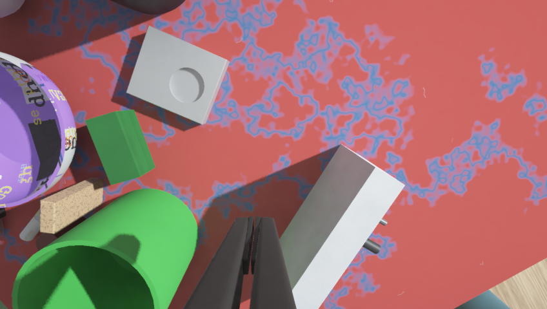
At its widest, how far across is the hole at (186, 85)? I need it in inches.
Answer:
1.1
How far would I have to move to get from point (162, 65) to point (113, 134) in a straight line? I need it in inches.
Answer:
2.5
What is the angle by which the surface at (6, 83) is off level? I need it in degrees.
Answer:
34
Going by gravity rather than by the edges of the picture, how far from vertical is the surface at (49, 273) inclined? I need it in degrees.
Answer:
0
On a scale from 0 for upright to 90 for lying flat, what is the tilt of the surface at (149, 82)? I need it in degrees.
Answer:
90
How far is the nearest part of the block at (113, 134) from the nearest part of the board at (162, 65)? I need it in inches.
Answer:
0.5
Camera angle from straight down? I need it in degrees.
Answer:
11
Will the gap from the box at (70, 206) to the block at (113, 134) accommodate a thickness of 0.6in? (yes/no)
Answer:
Yes
